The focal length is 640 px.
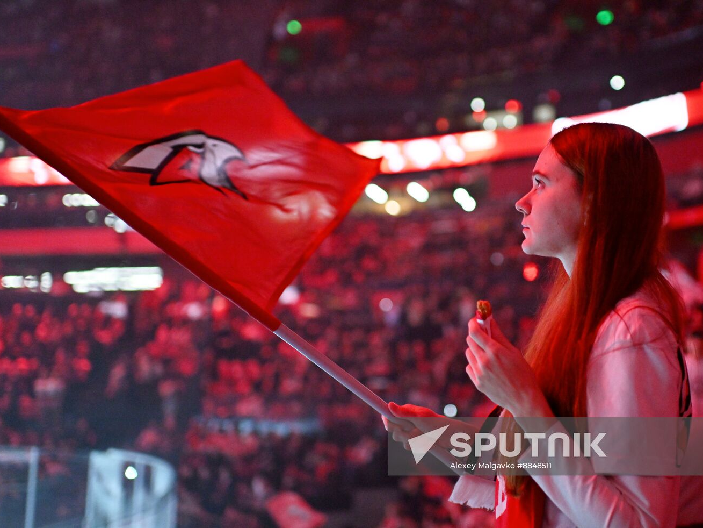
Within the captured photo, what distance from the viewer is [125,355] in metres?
5.24

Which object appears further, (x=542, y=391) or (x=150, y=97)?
(x=150, y=97)

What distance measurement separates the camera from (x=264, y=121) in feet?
5.97

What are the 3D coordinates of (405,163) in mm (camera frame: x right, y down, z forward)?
(798, -1488, 9427)

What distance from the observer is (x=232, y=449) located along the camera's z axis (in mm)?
5535

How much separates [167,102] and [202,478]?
4.23 meters

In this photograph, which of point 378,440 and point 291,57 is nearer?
point 378,440

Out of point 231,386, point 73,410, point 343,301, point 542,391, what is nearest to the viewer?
point 542,391

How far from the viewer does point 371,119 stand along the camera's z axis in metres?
9.43

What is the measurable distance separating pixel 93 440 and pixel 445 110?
21.7ft

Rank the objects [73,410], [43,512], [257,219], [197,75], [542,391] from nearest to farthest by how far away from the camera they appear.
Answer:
[542,391]
[257,219]
[197,75]
[43,512]
[73,410]

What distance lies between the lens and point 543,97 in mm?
8751

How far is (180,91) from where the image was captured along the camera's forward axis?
172 centimetres

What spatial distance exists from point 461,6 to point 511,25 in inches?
30.6

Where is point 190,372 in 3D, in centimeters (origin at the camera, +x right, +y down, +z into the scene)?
(-144, 97, 570)

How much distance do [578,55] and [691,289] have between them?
176 inches

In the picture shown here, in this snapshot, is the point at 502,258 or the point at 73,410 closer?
the point at 73,410

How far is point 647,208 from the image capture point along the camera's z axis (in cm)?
90

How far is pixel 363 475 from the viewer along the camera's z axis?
509 centimetres

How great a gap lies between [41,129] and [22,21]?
3.90m

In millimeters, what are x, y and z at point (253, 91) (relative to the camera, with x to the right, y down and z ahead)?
(-287, -507, 1872)

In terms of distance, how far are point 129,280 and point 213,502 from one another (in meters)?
1.99

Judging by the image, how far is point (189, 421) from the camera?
5506 mm
